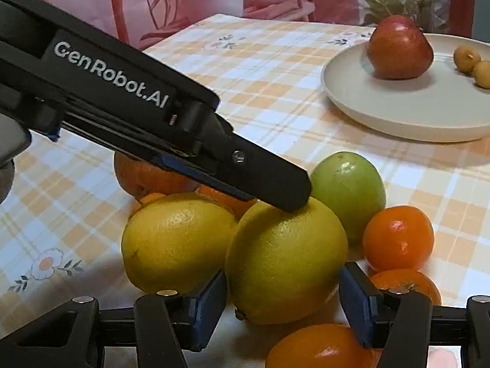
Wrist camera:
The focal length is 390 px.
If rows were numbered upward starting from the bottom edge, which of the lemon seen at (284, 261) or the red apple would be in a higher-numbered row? the red apple
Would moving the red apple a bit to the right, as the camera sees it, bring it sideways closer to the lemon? no
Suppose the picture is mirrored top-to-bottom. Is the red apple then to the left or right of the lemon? right
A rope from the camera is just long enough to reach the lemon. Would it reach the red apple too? no
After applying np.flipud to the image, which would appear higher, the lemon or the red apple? the lemon
